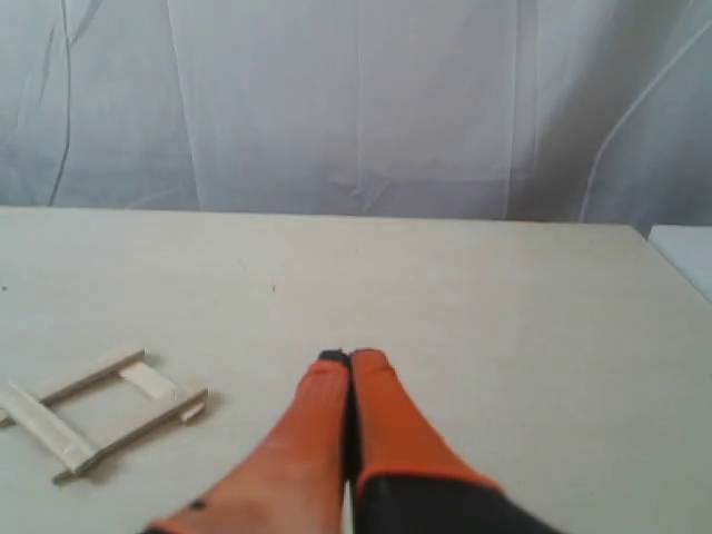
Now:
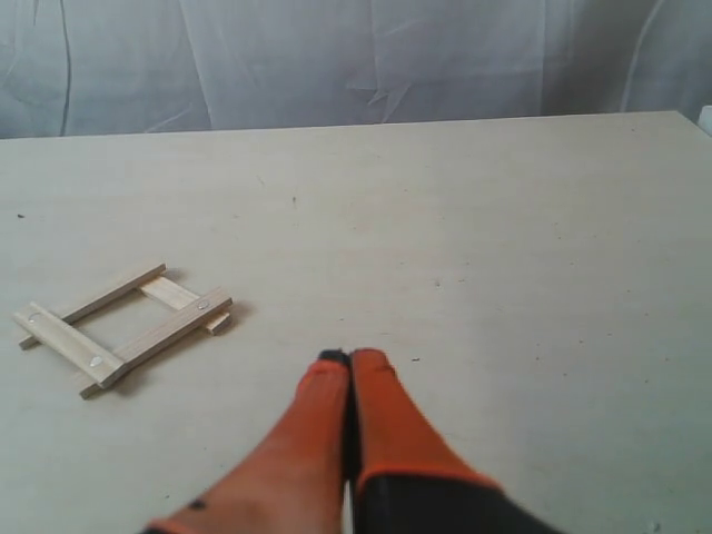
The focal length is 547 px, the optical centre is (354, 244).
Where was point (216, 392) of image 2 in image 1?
[185, 485]
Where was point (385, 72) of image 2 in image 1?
[366, 170]
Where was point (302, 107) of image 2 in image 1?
[286, 194]
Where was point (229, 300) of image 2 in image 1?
[205, 391]
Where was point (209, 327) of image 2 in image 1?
[183, 417]
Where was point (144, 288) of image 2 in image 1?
[122, 373]
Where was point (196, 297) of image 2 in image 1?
[172, 386]
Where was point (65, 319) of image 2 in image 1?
[42, 401]
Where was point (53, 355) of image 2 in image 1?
[28, 437]
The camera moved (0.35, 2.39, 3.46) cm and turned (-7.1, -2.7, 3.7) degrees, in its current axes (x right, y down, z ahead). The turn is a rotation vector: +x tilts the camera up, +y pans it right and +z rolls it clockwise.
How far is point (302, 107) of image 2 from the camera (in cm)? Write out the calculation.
Match in image 1: (286, 194)
Lens distortion: small
Corrected for the turn = (286, 194) rotated by (7.1, 2.7, -3.7) degrees = (306, 129)
Disparity in y = 129 - 107 = 22 px
Pixels from centre = 129 - 244 = -115 px
Depth = (focal length * move down - pixels from centre * move ahead) / disparity = (547 * 2.39 - (-115) * 3.46) / 22 = (1307.33 - (-397.9)) / 22 = 1705.23 / 22 = 77.5 cm
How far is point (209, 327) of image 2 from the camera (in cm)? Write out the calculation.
Match in image 1: (183, 417)
Lens distortion: small
Corrected for the turn = (183, 417) rotated by (7.1, 2.7, -3.7) degrees = (225, 352)
Disparity in y = 352 - 327 = 25 px
Pixels from centre = 352 - 244 = 108 px
Depth = (focal length * move down - pixels from centre * move ahead) / disparity = (547 * 2.39 - 108 * 3.46) / 25 = (1307.33 - 373.68) / 25 = 933.65 / 25 = 37.3 cm
